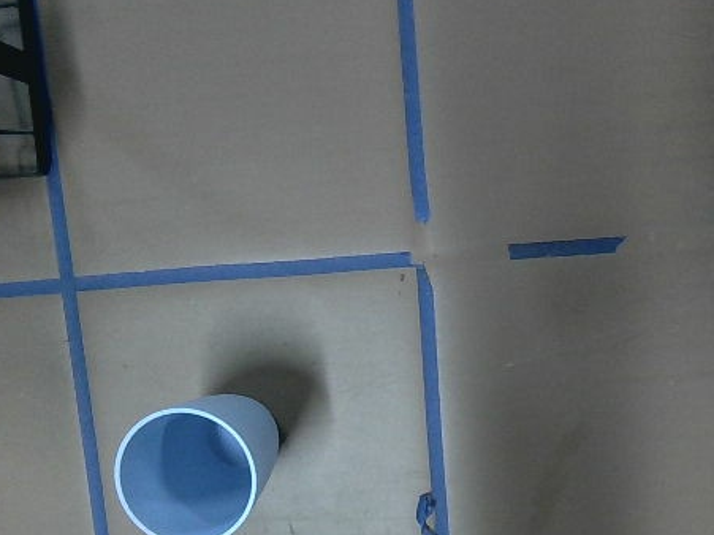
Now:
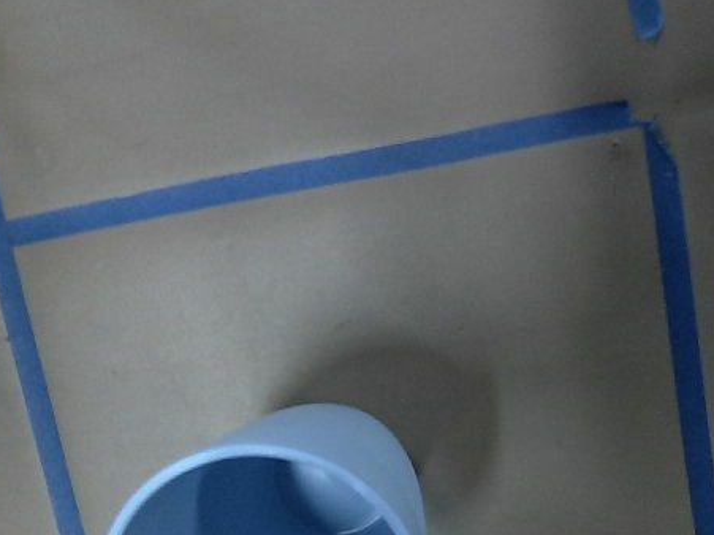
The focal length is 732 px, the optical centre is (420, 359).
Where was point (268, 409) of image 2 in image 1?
[206, 394]
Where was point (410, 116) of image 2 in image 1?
[296, 247]
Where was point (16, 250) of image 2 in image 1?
[78, 294]
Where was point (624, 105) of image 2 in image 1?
[408, 254]
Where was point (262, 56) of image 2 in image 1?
[221, 207]
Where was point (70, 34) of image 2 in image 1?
[120, 183]
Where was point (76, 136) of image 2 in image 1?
[118, 237]
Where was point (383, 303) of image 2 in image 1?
[274, 343]
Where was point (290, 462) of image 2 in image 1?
[216, 424]
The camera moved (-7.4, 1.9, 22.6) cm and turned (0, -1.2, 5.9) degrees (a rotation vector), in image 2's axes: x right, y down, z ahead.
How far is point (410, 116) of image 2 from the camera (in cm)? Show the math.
In image 1: (296, 247)
Lens distortion: small
With the camera's turn undone = (296, 247) rotated by (0, 1.2, -5.9) degrees = (301, 260)
Shift in y = 260 - 116 = 144 px
Pixels from centre = 260 - 359 = -99 px
Depth = (focal length * move down - pixels from centre * move ahead) / shift = (732 * 1.9 - (-99) * 22.6) / 144 = (1390.8 - (-2237.4)) / 144 = 3628.2 / 144 = 25.2 cm
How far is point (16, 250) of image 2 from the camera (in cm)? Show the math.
In image 1: (78, 294)
Lens distortion: small
With the camera's turn undone = (78, 294) rotated by (0, 1.2, -5.9) degrees = (92, 329)
Shift in y = 329 - 250 = 79 px
Pixels from centre = 329 - 359 = -30 px
Depth = (focal length * move down - pixels from centre * move ahead) / shift = (732 * 1.9 - (-30) * 22.6) / 79 = (1390.8 - (-678)) / 79 = 2068.8 / 79 = 26.2 cm
